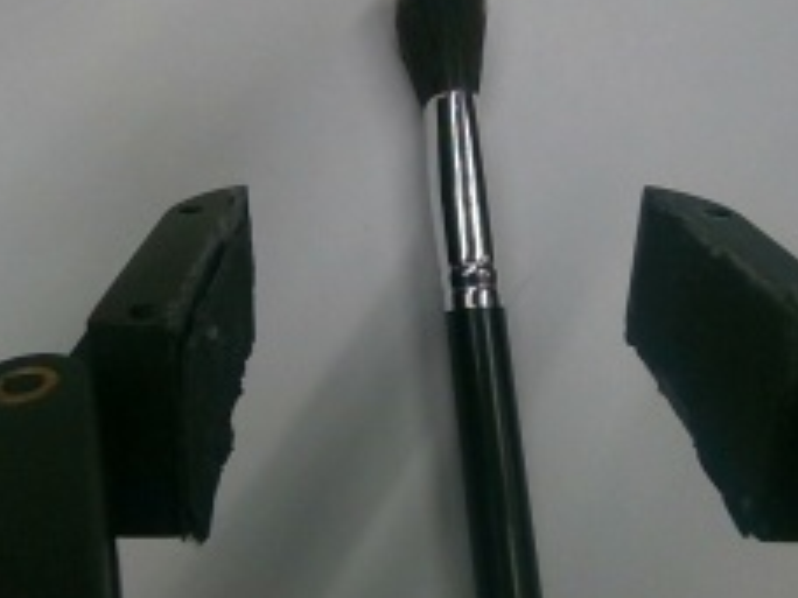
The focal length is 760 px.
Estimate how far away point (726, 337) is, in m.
0.080
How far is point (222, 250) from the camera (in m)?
0.088
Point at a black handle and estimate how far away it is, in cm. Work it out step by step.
Location: (505, 554)
Opposite edges: (462, 467), (521, 459)
Apparent size = sqrt((521 - 462)^2 + (467 - 459)^2) = 60 px
Real size ≈ 1.1 cm
Distance from the camera = focal length * real size / apparent size = 760 * 1.1 / 60 = 13.9 cm
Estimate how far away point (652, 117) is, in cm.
17.5
